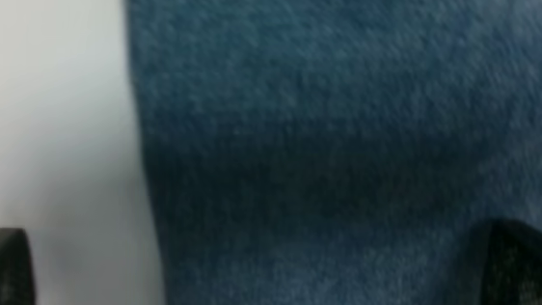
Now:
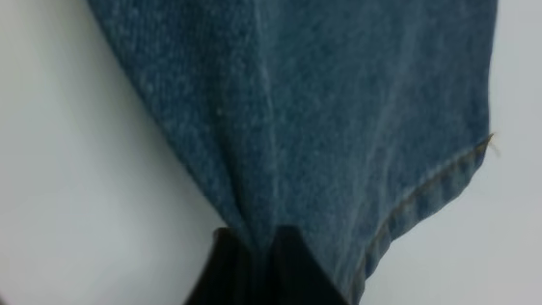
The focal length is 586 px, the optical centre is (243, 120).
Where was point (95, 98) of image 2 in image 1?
[17, 178]
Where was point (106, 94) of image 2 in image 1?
[39, 177]
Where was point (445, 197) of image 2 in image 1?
out of view
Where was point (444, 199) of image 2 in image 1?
out of view
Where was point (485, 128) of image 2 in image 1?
out of view
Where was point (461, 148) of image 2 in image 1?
out of view
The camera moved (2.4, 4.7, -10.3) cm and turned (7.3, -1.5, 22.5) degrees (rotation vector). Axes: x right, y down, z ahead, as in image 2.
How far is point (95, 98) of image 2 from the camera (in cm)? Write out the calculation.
Same point in image 1: (17, 178)
Lens distortion: small
With the camera's turn undone = (17, 178) rotated by (-7.3, 1.5, -22.5) degrees = (82, 334)
Shift in y = 334 - 98 = 236 px
Pixels from centre = 334 - 120 = 214 px
Depth = (focal length * move down - pixels from centre * move ahead) / shift = (586 * 4.7 - 214 * (-10.3)) / 236 = (2754.2 - (-2204.2)) / 236 = 4958.4 / 236 = 21.0 cm
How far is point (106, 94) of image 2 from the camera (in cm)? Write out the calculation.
Same point in image 1: (39, 177)
Lens distortion: small
With the camera's turn undone = (39, 177) rotated by (-7.3, 1.5, -22.5) degrees = (103, 324)
Shift in y = 324 - 94 = 230 px
Pixels from centre = 324 - 120 = 204 px
Depth = (focal length * move down - pixels from centre * move ahead) / shift = (586 * 4.7 - 204 * (-10.3)) / 230 = (2754.2 - (-2101.2)) / 230 = 4855.4 / 230 = 21.1 cm
